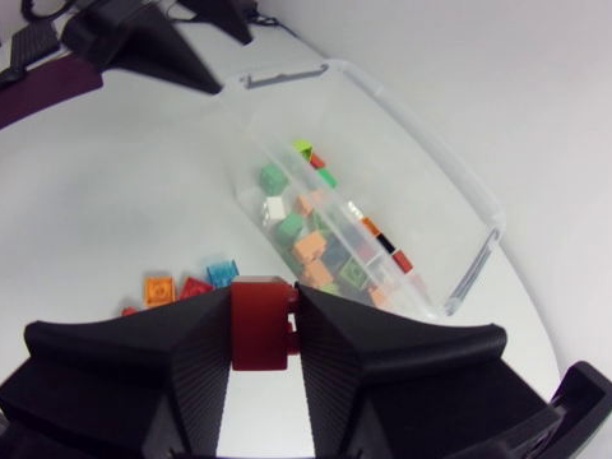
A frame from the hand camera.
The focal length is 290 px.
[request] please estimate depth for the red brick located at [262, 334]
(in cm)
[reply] Roughly 8.9 cm from the viewpoint.
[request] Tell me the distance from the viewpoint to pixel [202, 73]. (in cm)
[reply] Estimated at 14.7 cm.
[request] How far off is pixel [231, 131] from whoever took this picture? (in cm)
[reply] About 44.8 cm.
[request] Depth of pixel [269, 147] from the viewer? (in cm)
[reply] Maybe 21.7 cm.
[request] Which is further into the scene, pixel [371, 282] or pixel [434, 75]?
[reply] Pixel [434, 75] is deeper.
